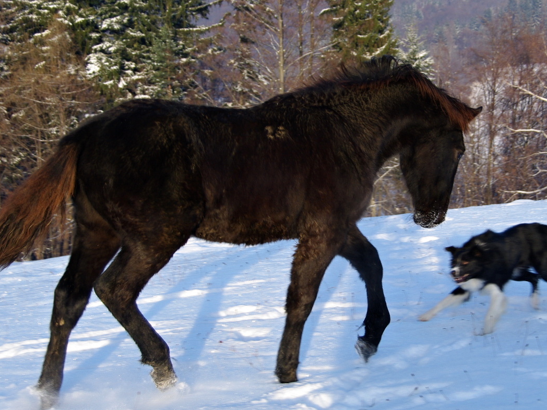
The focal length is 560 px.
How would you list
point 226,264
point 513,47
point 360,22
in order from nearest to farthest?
1. point 226,264
2. point 360,22
3. point 513,47

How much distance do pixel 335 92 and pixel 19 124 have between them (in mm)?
25747

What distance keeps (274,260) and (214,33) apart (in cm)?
2358

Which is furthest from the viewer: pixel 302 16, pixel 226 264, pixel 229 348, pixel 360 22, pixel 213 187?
pixel 360 22

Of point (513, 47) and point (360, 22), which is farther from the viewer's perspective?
point (513, 47)

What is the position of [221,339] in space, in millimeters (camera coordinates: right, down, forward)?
(-486, 1263, 5456)

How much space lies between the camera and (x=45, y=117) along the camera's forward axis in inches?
1033

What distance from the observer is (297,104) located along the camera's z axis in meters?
4.44

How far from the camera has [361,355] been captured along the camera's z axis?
457cm

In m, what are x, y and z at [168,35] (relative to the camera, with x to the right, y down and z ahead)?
(-5.32, -8.65, 28.64)

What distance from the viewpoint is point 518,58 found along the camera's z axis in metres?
36.2

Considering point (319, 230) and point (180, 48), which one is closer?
point (319, 230)

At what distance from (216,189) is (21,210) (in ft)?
4.67

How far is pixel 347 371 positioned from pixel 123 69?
91.1 ft

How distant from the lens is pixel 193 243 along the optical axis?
42.1ft

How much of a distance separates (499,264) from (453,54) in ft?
215

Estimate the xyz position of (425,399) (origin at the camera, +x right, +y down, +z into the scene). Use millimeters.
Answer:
(991, 1260, 3663)

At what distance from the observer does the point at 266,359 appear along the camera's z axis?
480cm

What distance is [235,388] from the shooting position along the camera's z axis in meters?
4.19

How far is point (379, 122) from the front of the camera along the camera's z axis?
4.47 metres

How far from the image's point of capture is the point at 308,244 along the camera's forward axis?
415cm

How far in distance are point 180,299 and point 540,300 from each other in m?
4.27

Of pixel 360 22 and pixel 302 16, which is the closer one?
pixel 302 16
